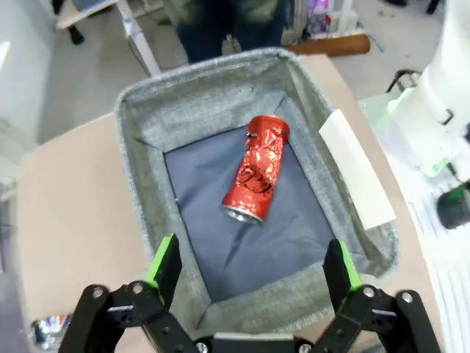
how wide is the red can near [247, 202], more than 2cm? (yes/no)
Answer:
yes
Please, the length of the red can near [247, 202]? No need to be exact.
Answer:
13cm
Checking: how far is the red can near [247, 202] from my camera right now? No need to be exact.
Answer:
28cm
